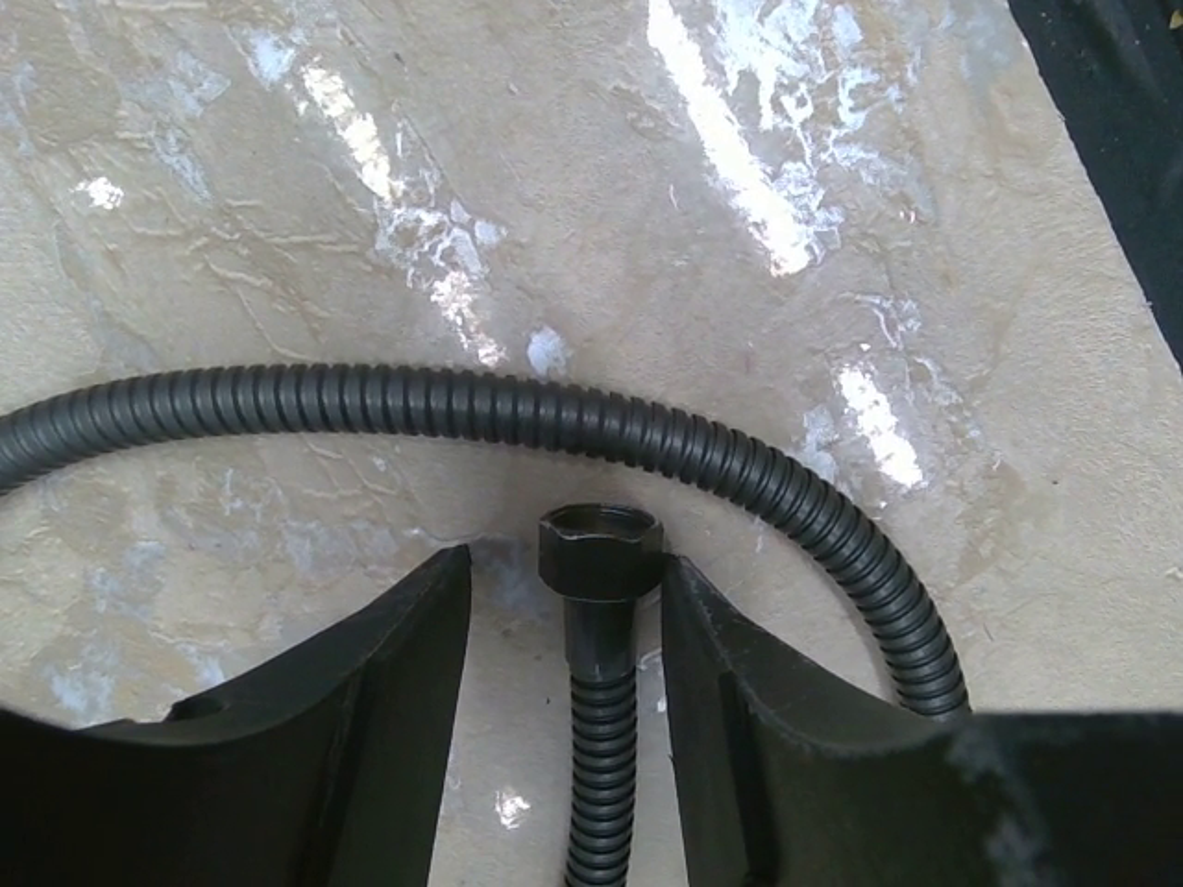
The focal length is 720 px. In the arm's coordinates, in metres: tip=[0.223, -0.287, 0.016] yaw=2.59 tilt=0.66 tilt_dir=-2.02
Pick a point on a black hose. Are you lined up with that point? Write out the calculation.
Black hose: at (463, 403)
Where the gripper would land, going straight down: (563, 568)
Error right in the picture ≈ -0.018 m
Error up in the picture ≈ 0.033 m
Picture right, in the arm's axes = (cos(yaw), sin(yaw)) = (cos(2.59), sin(2.59)) = (-0.852, 0.524)
Picture up, in the arm's axes = (-sin(yaw), cos(yaw)) = (-0.524, -0.852)
Move = error right × picture right + error up × picture up = -0.018 × (-0.852, 0.524) + 0.033 × (-0.524, -0.852) = (-0.002, -0.038) m
New position = tip + move = (0.223, -0.287) + (-0.002, -0.038) = (0.221, -0.325) m
Length of the move = √((-0.002)² + (-0.038)²) = 0.038 m
Lined up (within 0.02 m)? 0.038 ≥ 0.02, so no
